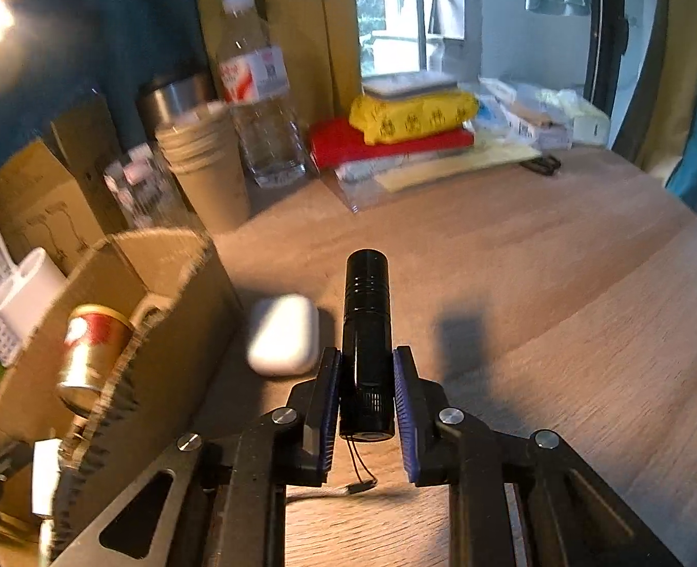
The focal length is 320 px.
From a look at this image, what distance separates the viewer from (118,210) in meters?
0.266

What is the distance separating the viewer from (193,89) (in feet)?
0.812

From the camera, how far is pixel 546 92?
355 millimetres

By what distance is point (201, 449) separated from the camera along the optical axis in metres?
0.065

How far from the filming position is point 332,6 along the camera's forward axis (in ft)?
0.835

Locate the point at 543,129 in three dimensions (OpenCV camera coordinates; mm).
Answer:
(248, -196, 313)

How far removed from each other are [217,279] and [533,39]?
2.415 m

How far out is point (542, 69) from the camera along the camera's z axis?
1.526 meters

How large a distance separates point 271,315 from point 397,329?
7.9 cm

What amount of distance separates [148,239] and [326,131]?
234mm

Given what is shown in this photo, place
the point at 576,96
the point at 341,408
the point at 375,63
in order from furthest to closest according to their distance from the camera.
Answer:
the point at 375,63 > the point at 576,96 > the point at 341,408

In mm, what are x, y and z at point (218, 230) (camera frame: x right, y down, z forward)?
(-130, -51, 293)

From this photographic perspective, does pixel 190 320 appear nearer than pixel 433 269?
Yes

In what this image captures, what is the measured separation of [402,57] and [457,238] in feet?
7.477

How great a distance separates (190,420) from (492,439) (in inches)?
6.63

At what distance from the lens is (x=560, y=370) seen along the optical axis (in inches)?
6.07

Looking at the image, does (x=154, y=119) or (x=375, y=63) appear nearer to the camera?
(x=154, y=119)

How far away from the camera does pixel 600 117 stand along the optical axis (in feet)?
1.015

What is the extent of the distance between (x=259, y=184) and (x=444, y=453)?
0.342m

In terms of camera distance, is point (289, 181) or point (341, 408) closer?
point (341, 408)

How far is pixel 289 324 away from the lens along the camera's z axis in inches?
7.19

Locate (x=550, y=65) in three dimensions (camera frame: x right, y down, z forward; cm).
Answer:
(136.8, -148.6, 144.9)

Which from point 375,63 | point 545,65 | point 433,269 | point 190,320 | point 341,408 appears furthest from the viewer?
point 375,63
